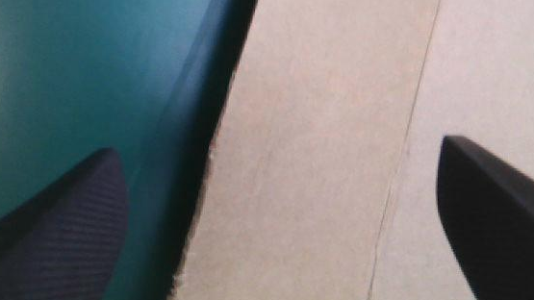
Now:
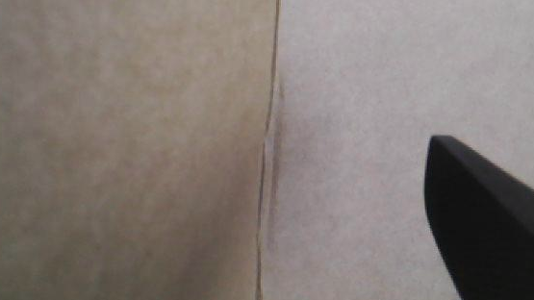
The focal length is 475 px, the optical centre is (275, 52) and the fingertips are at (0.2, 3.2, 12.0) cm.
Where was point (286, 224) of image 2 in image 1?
[396, 247]
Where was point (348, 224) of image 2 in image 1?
[440, 267]
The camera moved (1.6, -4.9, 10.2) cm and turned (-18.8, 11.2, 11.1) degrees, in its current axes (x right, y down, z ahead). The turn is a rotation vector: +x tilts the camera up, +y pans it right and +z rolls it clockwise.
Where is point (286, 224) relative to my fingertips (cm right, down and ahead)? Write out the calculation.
Match in image 1: (396, 247)
Lens distortion: small
Corrected for the turn = (396, 247) rotated by (18.8, -11.2, -11.1) degrees = (313, 63)
Parallax in y = 63 − 224 = -161 px
Pixels from centre = 63 − 52 = 11 px
Depth = (focal length × move down − pixels from centre × move ahead) ÷ parallax = (475 × (-4.9) − 11 × 10.2) ÷ (-161) = (-2327.5 − 112.2) ÷ (-161) = -2439.7 ÷ (-161) = 15.2 cm
Right of the camera = (x − centre x) × depth ÷ focal length = (286 − 275) × 15.2 ÷ 475 = 0.4 cm
Down from the camera = (y − centre y) × depth ÷ focal length = (224 − 52) × 15.2 ÷ 475 = 5.5 cm
Offset = (right, down, depth) − fingertips = (0.4, 5.5, 15.2) − (0.2, 3.2, 12.0) = (0.2, 2.3, 3.2) cm
Would closing now pinch that exact spot? no
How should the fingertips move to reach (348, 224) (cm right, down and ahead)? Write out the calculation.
Match in image 1: (440, 267)
Lens distortion: small
Corrected for the turn = (440, 267) rotated by (18.8, -11.2, -11.1) degrees = (352, 71)
Parallax in y = 71 − 224 = -153 px
Pixels from centre = 71 − 52 = 19 px
Depth = (focal length × move down − pixels from centre × move ahead) ÷ parallax = (475 × (-4.9) − 19 × 10.2) ÷ (-153) = (-2327.5 − 193.8) ÷ (-153) = -2521.3 ÷ (-153) = 16.5 cm
Right of the camera = (x − centre x) × depth ÷ focal length = (348 − 275) × 16.5 ÷ 475 = 2.5 cm
Down from the camera = (y − centre y) × depth ÷ focal length = (224 − 52) × 16.5 ÷ 475 = 6.0 cm
Offset = (right, down, depth) − fingertips = (2.5, 6.0, 16.5) − (0.2, 3.2, 12.0) = (2.3, 2.8, 4.5) cm
Would closing now pinch that exact spot? no
